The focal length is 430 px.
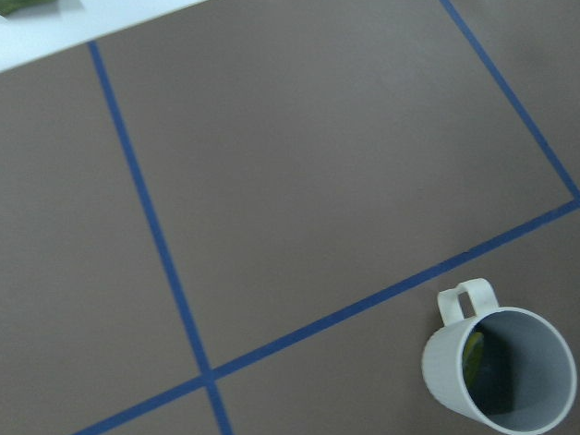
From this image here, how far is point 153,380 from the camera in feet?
1.314

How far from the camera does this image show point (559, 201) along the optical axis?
44.4cm

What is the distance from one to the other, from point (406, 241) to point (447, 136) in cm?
13.1

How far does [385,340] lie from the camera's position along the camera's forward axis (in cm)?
40.7

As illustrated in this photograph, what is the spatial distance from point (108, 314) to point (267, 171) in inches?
8.48

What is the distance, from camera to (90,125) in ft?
1.608

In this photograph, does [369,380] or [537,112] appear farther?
[537,112]

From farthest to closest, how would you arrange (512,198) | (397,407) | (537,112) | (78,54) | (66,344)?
(78,54), (537,112), (512,198), (66,344), (397,407)

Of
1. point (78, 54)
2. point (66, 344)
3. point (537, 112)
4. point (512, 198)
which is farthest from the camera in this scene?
point (78, 54)

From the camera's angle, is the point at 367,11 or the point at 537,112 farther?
the point at 367,11

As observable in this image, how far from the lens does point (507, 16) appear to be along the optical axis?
1.706 ft

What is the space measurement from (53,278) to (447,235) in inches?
15.81

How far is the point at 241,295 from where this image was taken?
42.4 cm

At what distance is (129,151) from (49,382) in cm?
24.5

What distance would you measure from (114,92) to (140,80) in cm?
3.3

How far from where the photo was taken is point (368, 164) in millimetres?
464

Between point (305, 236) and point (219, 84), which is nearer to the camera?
point (305, 236)

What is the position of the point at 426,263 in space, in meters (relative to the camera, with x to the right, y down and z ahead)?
(0.136, 0.046, 0.428)

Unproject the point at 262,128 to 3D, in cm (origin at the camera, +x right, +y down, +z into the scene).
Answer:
(-3.0, -9.9, 48.1)

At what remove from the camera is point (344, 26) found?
522 mm

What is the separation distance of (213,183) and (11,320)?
0.786 ft

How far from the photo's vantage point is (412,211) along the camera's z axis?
446 mm

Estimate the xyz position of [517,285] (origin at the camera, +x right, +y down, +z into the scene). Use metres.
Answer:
(0.223, 0.067, 0.418)
